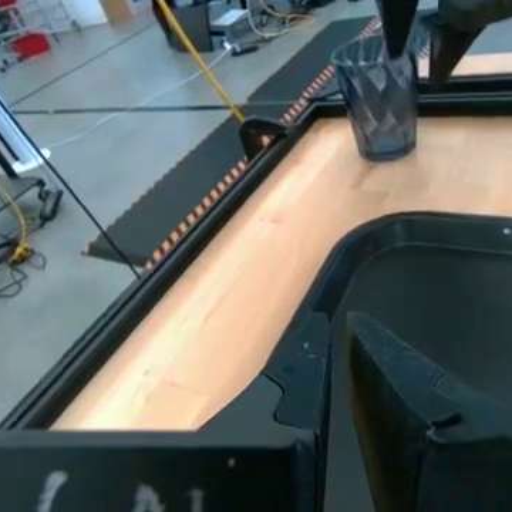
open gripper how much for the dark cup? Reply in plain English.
It measures about 7.6 cm.
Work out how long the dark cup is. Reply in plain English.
About 13.0 cm.
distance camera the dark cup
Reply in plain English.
About 45.4 cm from the camera.
